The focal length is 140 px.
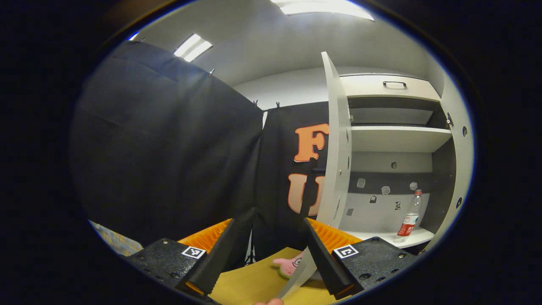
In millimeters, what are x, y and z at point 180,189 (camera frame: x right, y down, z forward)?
(-460, 205, 549)

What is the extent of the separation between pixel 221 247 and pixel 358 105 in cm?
63.8

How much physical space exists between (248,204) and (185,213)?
1.392 ft

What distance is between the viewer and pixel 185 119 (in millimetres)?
605

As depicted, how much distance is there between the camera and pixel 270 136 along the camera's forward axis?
3.372ft

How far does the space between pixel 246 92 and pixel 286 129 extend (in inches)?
67.17

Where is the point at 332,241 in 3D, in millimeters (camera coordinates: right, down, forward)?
(52, 85, 85)

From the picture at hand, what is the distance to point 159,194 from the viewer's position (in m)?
0.45

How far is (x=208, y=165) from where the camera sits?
27.52 inches

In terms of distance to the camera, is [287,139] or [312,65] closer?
[287,139]

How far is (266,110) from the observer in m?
1.12

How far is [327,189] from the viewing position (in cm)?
15.6

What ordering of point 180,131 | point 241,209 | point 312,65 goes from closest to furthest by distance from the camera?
1. point 180,131
2. point 241,209
3. point 312,65

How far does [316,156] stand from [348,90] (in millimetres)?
520

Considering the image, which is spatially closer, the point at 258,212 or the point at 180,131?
the point at 180,131

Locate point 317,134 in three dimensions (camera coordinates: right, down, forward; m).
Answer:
(0.310, -0.151, 0.867)

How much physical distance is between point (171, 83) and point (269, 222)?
46.50 inches

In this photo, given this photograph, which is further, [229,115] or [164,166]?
[229,115]

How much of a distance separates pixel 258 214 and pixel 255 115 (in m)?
0.85

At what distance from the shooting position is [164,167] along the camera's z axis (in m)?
0.50

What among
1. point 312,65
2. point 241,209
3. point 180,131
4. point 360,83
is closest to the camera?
point 360,83

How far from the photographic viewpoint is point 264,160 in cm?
98.9

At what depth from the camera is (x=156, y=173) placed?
0.46 m
